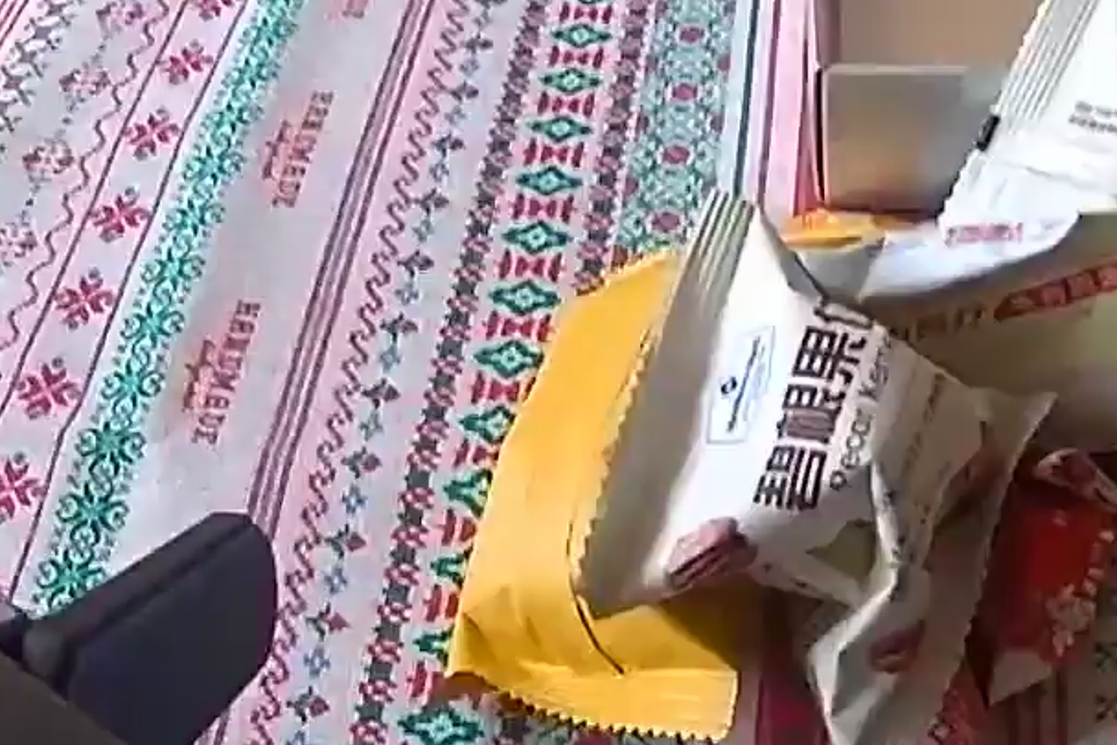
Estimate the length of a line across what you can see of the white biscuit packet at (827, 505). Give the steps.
True span ≈ 6.9 cm
Opposite edges: (634, 386), (978, 599)
Apparent span = √((978 - 634)² + (599 - 386)²) = 405 px
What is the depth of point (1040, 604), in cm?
23.5
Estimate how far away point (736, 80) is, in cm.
36.4
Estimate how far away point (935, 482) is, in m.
0.209
